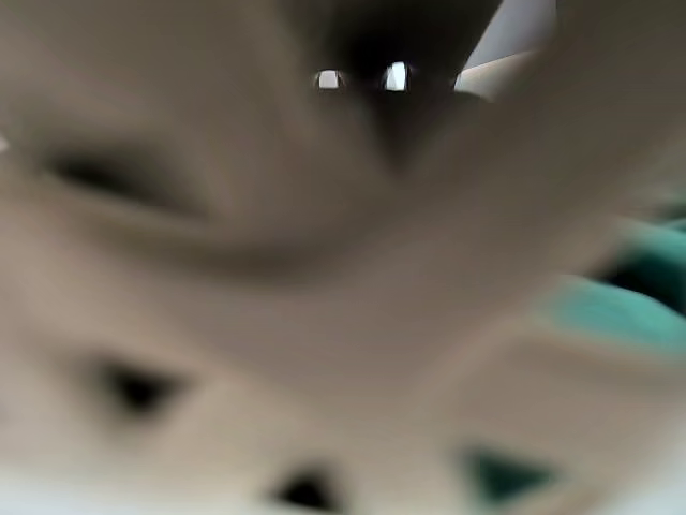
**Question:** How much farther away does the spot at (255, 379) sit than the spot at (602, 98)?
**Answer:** 49 mm.

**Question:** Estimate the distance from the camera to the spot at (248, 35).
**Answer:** 39 mm.

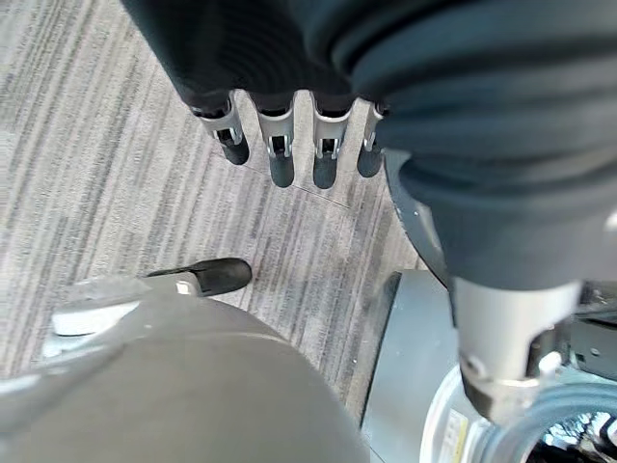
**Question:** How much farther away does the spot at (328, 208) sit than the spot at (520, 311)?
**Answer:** 497 mm.

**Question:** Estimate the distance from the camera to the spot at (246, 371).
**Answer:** 111 mm.

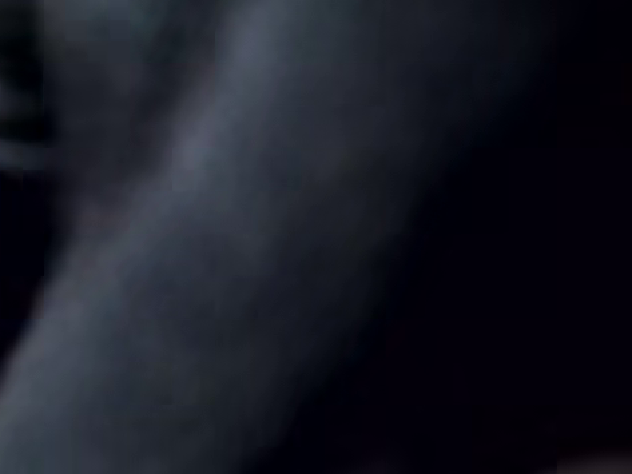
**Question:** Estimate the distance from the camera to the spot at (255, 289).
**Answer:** 52 mm.

